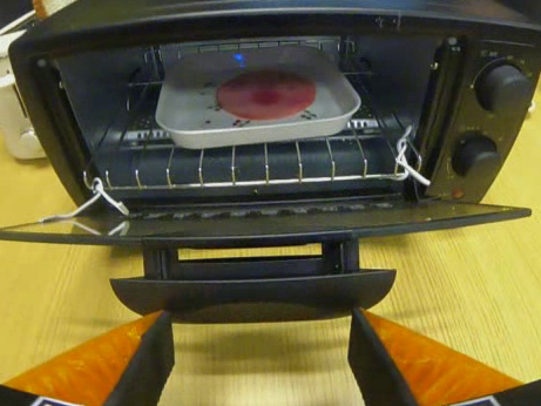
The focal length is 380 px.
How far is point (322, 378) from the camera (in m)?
0.192
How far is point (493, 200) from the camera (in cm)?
29.9
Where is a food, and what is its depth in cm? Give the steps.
Position in the image: (266, 94)
Edge pixels: (216, 95), (316, 95)
Span in the image = 316 - 216 = 100 px
True span: about 7.6 cm
Distance from the camera = focal length * true span / span in the image = 380 * 7.6 / 100 = 28.9 cm
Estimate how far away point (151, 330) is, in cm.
12.6
